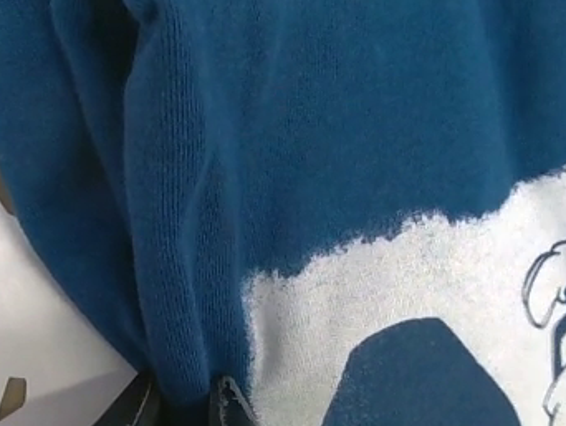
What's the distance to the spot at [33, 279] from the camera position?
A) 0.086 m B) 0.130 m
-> B
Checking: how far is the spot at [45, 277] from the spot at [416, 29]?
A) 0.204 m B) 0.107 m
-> B
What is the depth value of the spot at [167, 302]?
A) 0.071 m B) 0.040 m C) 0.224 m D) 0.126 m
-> D
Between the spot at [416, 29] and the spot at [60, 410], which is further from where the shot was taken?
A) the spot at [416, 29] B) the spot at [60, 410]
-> A
